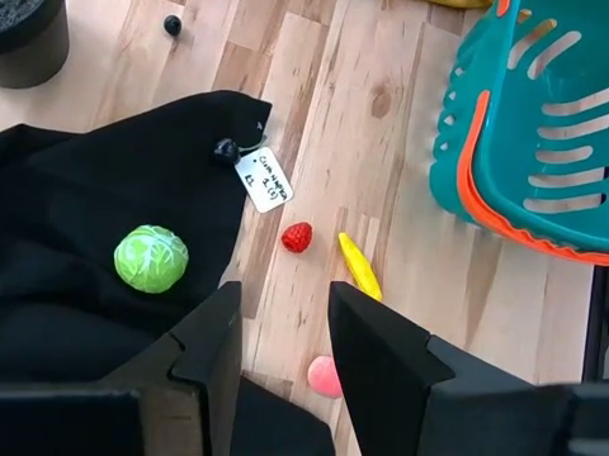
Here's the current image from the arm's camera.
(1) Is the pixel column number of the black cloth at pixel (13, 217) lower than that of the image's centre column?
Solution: Yes
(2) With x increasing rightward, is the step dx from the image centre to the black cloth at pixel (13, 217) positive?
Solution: No
